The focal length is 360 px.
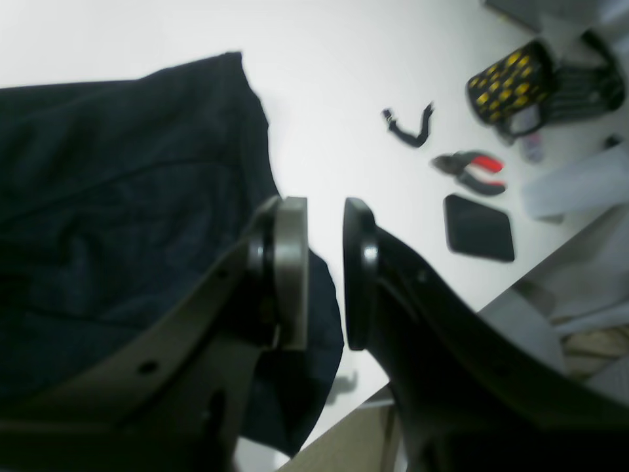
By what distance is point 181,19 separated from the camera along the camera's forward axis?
0.317 meters

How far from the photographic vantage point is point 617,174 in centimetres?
51.4

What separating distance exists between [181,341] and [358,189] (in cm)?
34.5

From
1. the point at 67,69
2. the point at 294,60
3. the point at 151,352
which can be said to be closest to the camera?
the point at 151,352

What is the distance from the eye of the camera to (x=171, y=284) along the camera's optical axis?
0.267 metres

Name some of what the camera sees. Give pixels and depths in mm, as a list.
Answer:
- white roll (582, 187): 545 mm
- small black clip (412, 139): 458 mm

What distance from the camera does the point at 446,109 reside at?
53.2 centimetres

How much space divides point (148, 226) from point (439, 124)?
0.418 metres

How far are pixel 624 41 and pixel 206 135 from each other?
67.34 inches

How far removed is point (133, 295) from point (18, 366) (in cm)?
7.2

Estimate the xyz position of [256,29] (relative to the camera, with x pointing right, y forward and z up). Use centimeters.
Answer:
(-5.8, 36.1, 20.8)

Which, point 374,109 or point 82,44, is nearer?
point 82,44

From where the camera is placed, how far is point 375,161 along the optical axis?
41.8 cm

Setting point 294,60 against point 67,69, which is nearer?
point 67,69

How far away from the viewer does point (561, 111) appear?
2.619 feet

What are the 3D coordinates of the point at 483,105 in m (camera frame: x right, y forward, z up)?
(0.265, 0.558, 0.205)

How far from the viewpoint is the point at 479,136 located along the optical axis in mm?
571

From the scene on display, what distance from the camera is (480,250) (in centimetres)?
49.0
